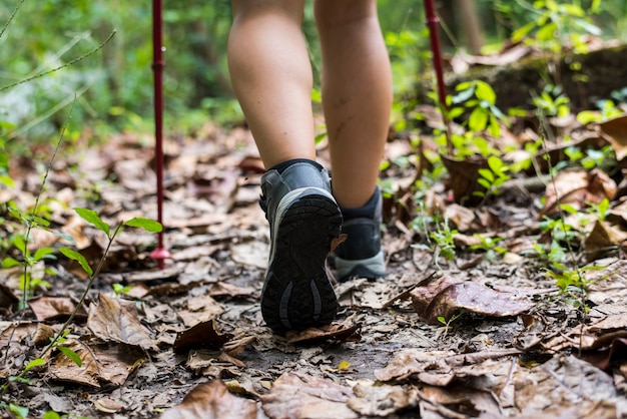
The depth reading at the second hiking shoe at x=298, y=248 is 131 centimeters.
